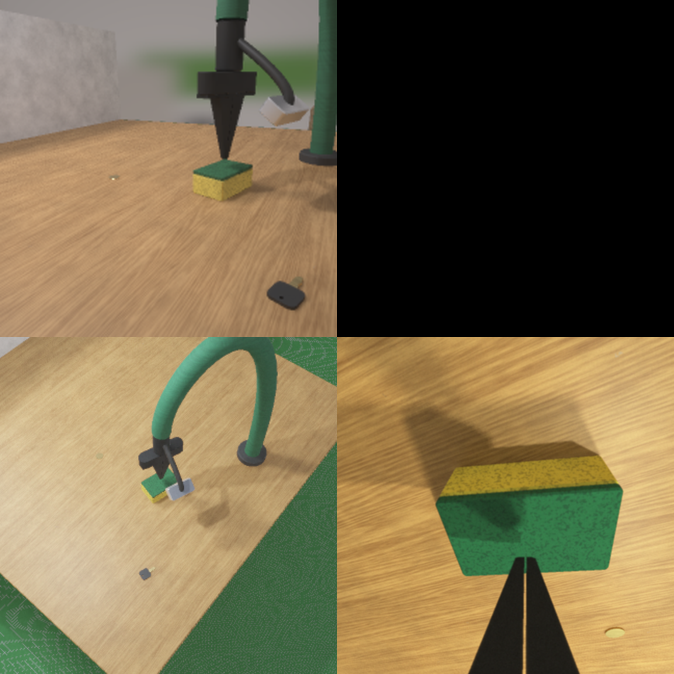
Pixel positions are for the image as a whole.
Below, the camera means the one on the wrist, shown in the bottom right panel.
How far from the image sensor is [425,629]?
0.937 feet

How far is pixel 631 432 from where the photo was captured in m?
0.13

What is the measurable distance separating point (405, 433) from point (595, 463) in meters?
0.11

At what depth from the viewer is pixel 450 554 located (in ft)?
0.66

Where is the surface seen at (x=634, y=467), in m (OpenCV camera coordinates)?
(0.083, -0.024, 0.139)

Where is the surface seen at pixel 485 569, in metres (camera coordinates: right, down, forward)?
(-0.013, 0.041, 0.145)

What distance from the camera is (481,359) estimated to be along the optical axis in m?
0.11

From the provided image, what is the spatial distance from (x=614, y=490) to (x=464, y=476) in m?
0.08

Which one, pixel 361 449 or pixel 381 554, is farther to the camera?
pixel 381 554

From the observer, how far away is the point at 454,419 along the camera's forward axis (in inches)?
5.19

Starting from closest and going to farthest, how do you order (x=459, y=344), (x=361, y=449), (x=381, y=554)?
(x=459, y=344)
(x=361, y=449)
(x=381, y=554)

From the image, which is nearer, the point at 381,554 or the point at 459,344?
the point at 459,344

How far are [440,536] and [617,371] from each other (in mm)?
164

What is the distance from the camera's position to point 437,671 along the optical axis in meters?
0.37

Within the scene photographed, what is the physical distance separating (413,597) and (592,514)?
0.706ft

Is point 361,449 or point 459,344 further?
point 361,449

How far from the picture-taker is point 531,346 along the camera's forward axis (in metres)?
0.11

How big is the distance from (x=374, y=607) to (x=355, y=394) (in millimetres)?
227

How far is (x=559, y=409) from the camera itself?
12.3 cm

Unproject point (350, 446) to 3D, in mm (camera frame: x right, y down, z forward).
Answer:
(-97, -37, 147)

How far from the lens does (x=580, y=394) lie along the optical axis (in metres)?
0.12

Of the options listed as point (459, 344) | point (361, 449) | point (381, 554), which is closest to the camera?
point (459, 344)

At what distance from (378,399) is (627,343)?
132mm
